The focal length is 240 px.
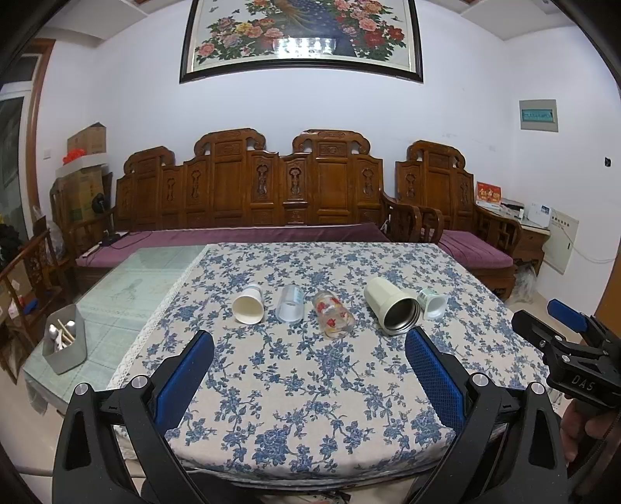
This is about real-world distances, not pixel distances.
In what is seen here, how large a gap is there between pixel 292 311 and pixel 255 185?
4.019ft

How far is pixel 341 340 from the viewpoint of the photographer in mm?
466

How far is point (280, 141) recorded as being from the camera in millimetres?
1466

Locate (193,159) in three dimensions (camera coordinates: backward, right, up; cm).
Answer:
(-145.3, -84.1, 74.6)

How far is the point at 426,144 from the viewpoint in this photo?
1.44 metres

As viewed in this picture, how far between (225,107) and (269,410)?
69.45 inches

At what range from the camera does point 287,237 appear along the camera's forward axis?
1342 millimetres

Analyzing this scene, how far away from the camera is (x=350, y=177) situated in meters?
1.52

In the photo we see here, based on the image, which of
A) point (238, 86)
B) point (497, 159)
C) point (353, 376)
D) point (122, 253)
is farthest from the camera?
point (497, 159)

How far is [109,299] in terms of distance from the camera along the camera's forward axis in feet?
1.78

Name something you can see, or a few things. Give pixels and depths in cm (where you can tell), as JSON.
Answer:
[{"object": "table", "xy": [128, 295], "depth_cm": 57.9}, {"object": "clear plastic cup", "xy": [290, 308]}, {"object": "cream metal tumbler", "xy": [392, 305]}, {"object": "small pale green cup", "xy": [432, 303], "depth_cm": 50.7}, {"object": "white paper cup", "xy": [249, 307], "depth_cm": 49.9}, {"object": "blue-flowered tablecloth", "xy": [303, 380], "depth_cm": 37.3}]

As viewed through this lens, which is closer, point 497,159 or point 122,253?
point 122,253

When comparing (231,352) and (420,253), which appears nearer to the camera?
(231,352)

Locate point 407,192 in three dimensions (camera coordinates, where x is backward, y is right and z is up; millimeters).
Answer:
(-1553, 695, 505)

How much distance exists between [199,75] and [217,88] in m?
0.21

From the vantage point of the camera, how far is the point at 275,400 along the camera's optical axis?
333 millimetres

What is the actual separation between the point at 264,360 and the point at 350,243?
0.64 m

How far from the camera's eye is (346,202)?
5.096ft
